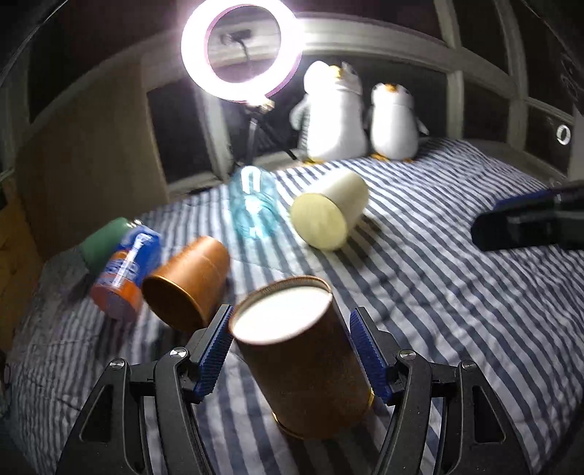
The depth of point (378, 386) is 6.9 cm.
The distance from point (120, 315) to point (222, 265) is 13.5 cm.
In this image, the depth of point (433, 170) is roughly 40.3 cm.
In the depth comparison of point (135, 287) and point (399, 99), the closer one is point (135, 287).
